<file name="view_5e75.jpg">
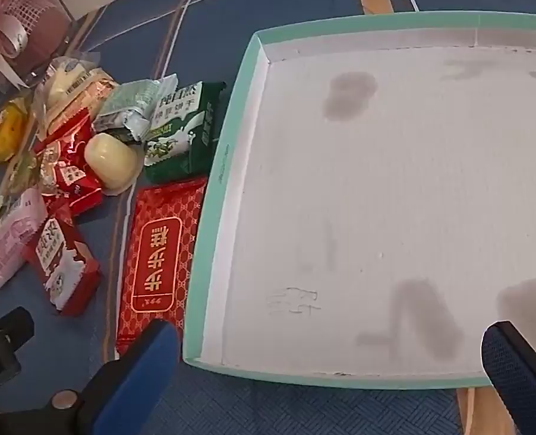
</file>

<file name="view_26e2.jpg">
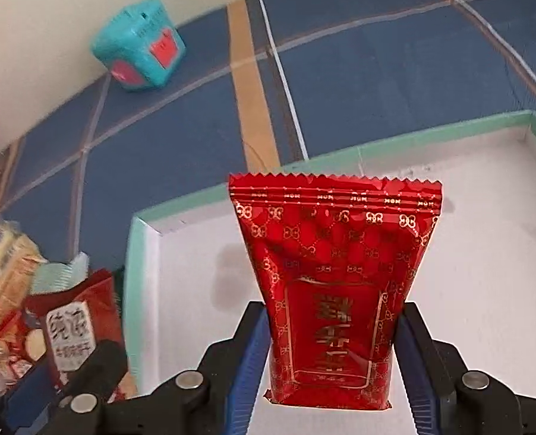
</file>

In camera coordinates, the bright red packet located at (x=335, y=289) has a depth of 11 centimetres.
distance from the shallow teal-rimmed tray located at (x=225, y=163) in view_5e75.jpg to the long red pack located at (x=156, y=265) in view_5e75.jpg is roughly 7 centimetres
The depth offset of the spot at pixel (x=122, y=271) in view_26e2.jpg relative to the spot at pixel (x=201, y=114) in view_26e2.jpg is -5 centimetres.
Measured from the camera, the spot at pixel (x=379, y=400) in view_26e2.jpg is 12 centimetres away.
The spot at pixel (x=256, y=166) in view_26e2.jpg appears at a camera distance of 28 centimetres.
